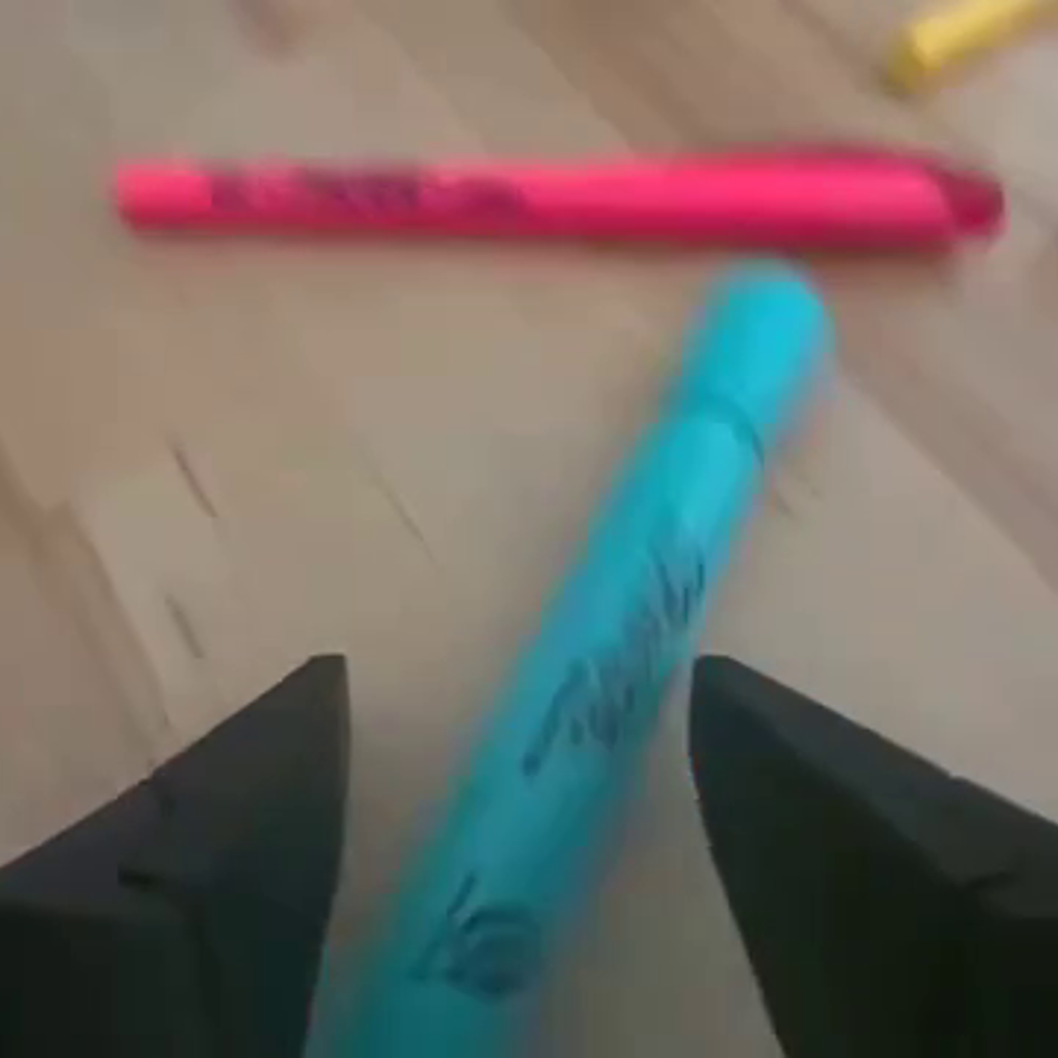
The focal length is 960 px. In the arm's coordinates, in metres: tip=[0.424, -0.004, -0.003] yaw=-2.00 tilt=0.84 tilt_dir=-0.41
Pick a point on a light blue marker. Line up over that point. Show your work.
Light blue marker: pixel (639, 601)
Going straight down, the gripper lands at: (531, 695)
Error right in the image ≈ 0.012 m
Error up in the image ≈ 0.010 m
Image right, in the arm's axes = (cos(yaw), sin(yaw)) = (cos(-2.00), sin(-2.00)) = (-0.416, -0.909)
Image up, in the arm's axes = (-sin(yaw), cos(yaw)) = (0.909, -0.416)
Move = error right · image right + error up · image up = 0.012 · (-0.416, -0.909) + 0.010 · (0.909, -0.416) = (0.004, -0.015) m
Target = tip + move = (0.424, -0.004) + (0.004, -0.015) = (0.428, -0.019) m
Length of the move = √(0.004² + (-0.015)²) = 0.016 m
Already lined up (within 0.02 m)? 0.016 < 0.02, so yes
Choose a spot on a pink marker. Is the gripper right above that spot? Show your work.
Pink marker: pixel (533, 201)
Going straight down, the gripper lands at: (531, 695)
Error right in the image ≈ 0.004 m
Error up in the image ≈ 0.079 m
Image right, in the arm's axes = (cos(yaw), sin(yaw)) = (cos(-2.00), sin(-2.00)) = (-0.416, -0.909)
Image up, in the arm's axes = (-sin(yaw), cos(yaw)) = (0.909, -0.416)
Move = error right · image right + error up · image up = 0.004 · (-0.416, -0.909) + 0.079 · (0.909, -0.416) = (0.070, -0.036) m
Target = tip + move = (0.424, -0.004) + (0.070, -0.036) = (0.494, -0.040) m
Length of the move = √(0.070² + (-0.036)²) = 0.079 m
Lined up (within 0.02 m)? 0.079 ≥ 0.02, so no
